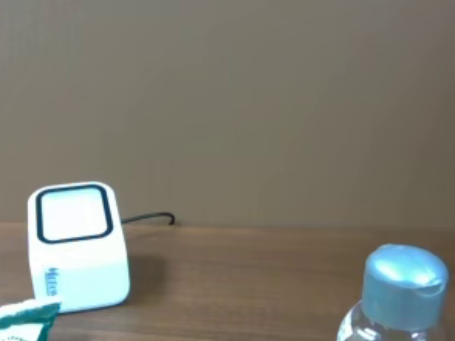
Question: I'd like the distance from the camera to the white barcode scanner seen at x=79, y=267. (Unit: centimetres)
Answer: 45.7 cm

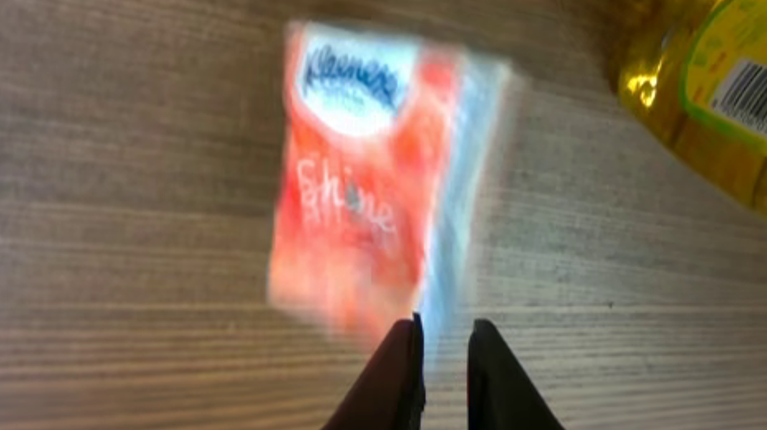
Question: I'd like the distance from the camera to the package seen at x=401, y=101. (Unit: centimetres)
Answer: 16.3 cm

